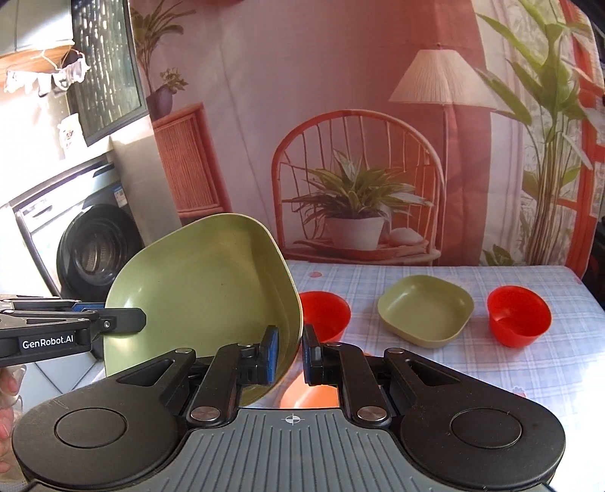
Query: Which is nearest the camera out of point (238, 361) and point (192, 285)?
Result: point (238, 361)
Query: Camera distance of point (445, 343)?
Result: approx. 13.5 inches
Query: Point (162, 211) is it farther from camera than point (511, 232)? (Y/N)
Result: Y
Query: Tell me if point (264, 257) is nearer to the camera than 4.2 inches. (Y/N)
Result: N
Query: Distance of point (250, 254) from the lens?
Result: approx. 7.3 inches
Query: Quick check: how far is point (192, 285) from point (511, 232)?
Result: approx. 28.0 inches
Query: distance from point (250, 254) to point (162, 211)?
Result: approx. 53.8 inches
